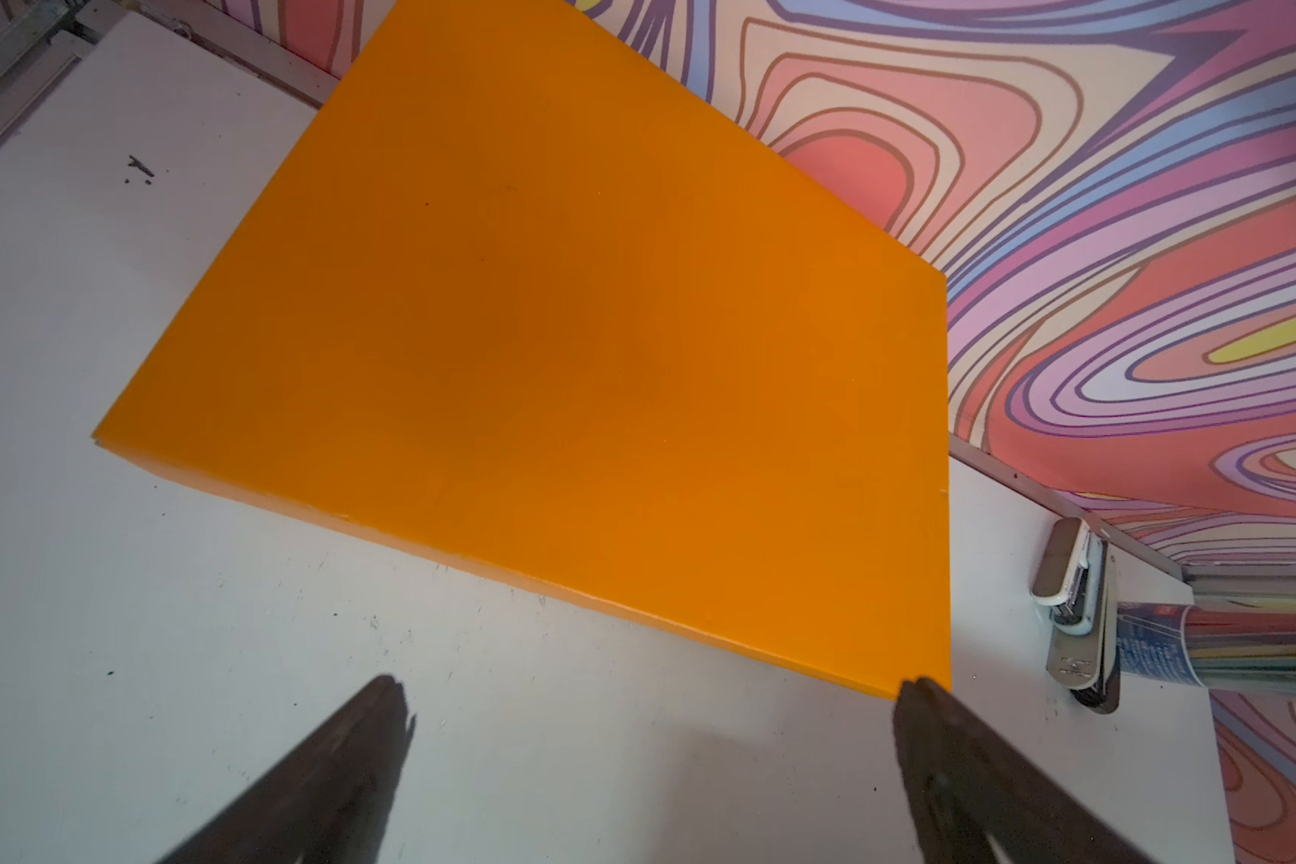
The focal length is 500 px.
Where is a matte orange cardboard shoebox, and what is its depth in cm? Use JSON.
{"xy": [560, 351], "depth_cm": 20.2}
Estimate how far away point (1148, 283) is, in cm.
32.3
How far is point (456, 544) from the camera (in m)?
0.170
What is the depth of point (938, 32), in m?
0.235
